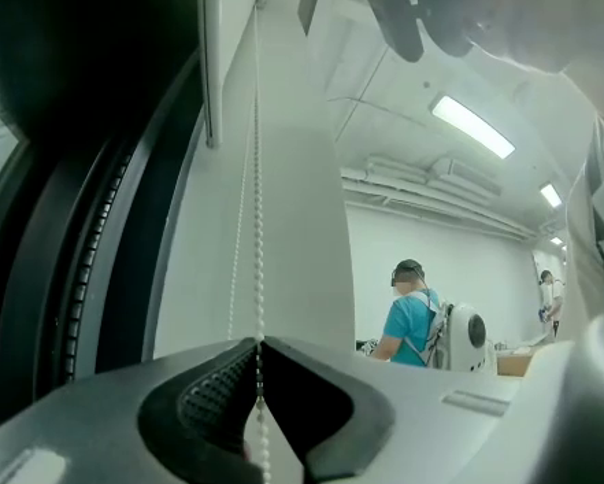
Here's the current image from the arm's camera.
**Depth to the spot at [438, 188], please. Use a full sentence.**
As far as I can tell, the spot at [438, 188] is 2.341m from the camera.

**Depth to the spot at [380, 166], please. Use a full sentence.**
As far as I can tell, the spot at [380, 166] is 2.096m from the camera.

**Depth to the spot at [182, 114], please. Use a full sentence.**
As far as I can tell, the spot at [182, 114] is 0.238m from the camera.

**Depth to the spot at [258, 176], please. Use a full sentence.**
As far as I can tell, the spot at [258, 176] is 0.277m from the camera.

